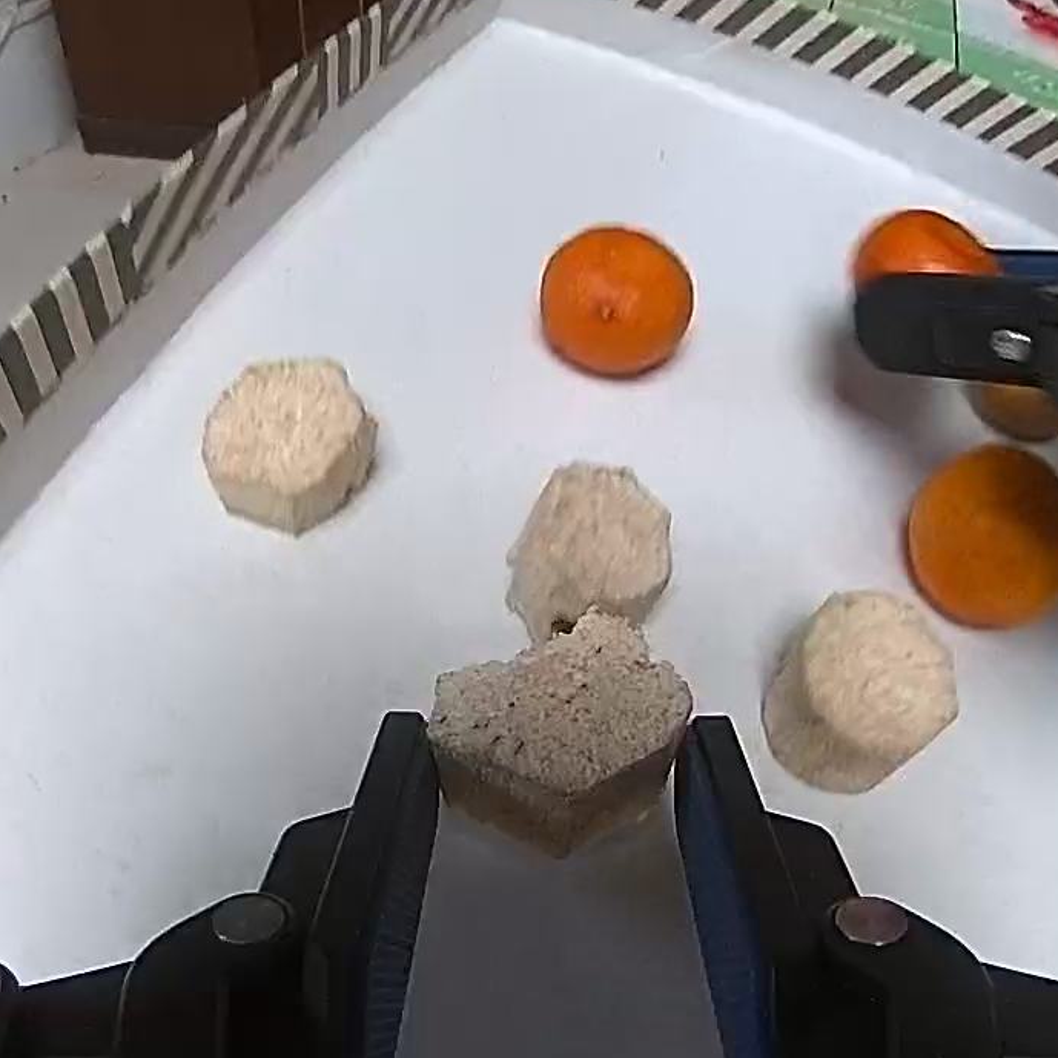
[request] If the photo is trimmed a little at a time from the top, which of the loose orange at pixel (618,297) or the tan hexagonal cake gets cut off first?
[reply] the loose orange
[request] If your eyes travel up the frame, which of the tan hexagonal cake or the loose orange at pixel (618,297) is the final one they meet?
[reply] the loose orange
